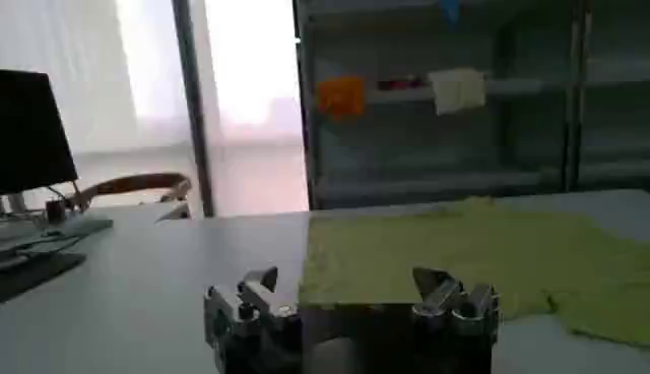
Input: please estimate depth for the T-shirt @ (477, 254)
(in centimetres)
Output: around 51 cm
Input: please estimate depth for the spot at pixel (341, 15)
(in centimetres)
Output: around 131 cm
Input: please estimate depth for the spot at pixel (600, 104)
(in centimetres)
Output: around 158 cm
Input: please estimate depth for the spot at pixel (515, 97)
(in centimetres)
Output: around 150 cm
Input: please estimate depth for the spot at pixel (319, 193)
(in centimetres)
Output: around 135 cm
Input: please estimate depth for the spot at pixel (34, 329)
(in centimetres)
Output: around 41 cm
